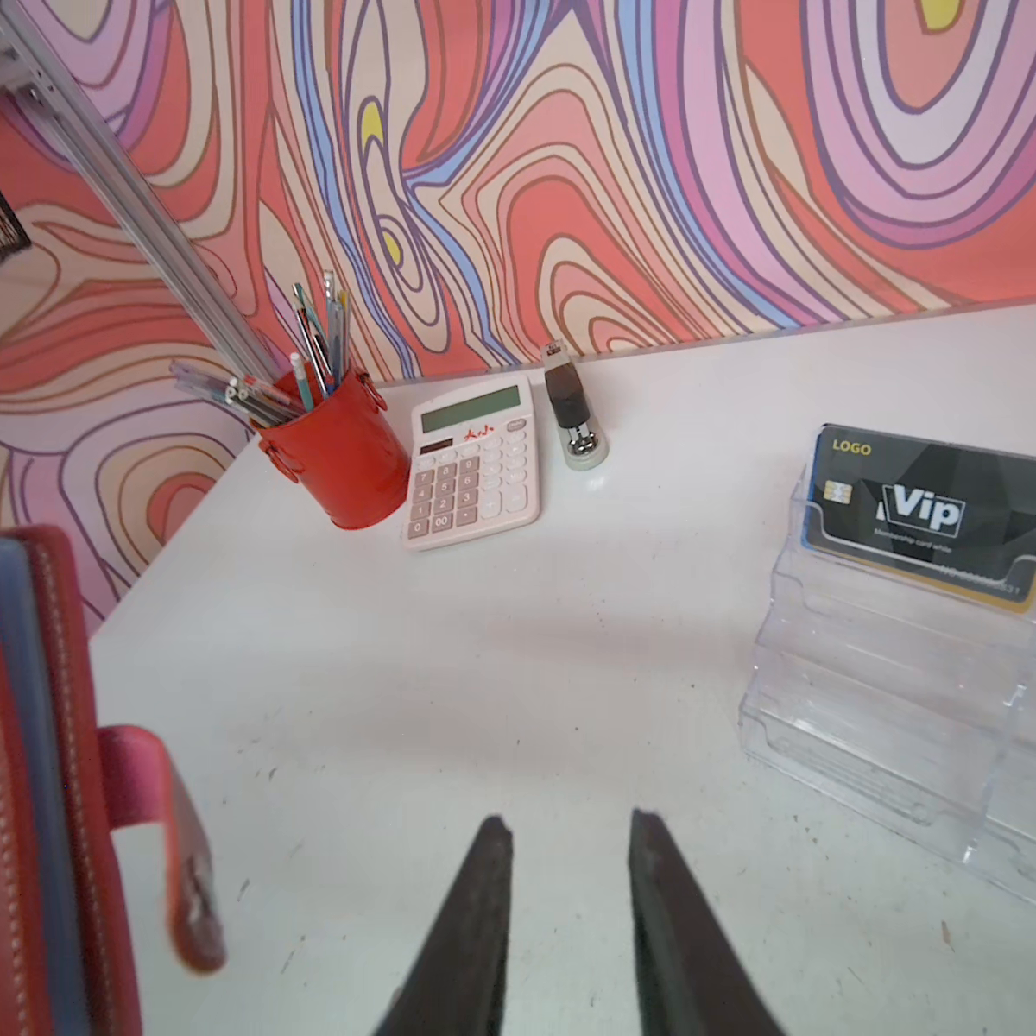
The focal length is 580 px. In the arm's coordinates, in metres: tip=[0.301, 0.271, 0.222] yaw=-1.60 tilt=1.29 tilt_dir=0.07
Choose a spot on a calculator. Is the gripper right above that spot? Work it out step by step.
Calculator: at (471, 494)
Going straight down, the gripper lands at: (729, 1034)
Offset right in the image ≈ -0.137 m
Offset up in the image ≈ 0.324 m
Image right, in the arm's axes = (cos(yaw), sin(yaw)) = (cos(-1.60), sin(-1.60)) = (-0.029, -1.000)
Image up, in the arm's axes = (-sin(yaw), cos(yaw)) = (1.000, -0.029)
Move = offset right · image right + offset up · image up = -0.137 · (-0.029, -1.000) + 0.324 · (1.000, -0.029) = (0.328, 0.128) m
Target = tip + move = (0.301, 0.271) + (0.328, 0.128) = (0.629, 0.399) m
Length of the move = √(0.328² + 0.128²) = 0.352 m
Lined up (within 0.02 m)? 0.352 ≥ 0.02, so no
